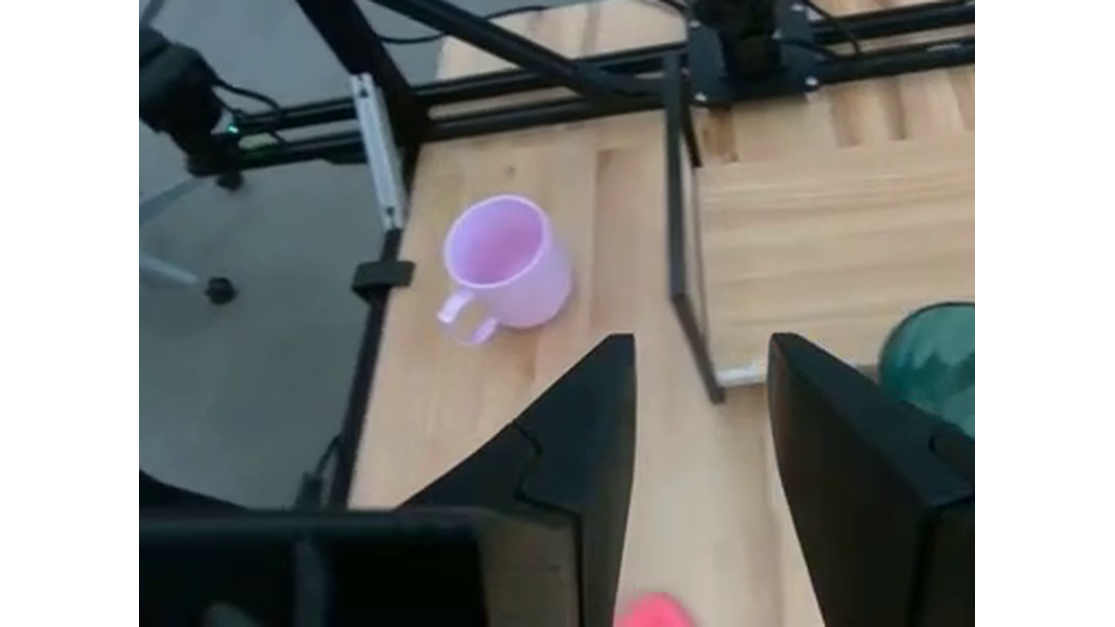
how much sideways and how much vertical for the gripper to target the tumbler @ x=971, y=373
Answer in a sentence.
Centering the claw on the tumbler @ x=971, y=373 means moving it 18.8 cm to the right and 17.1 cm down.

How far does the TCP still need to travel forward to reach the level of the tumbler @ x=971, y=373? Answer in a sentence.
The approach depth from the fingertips to the tumbler @ x=971, y=373 is about 27.9 cm.

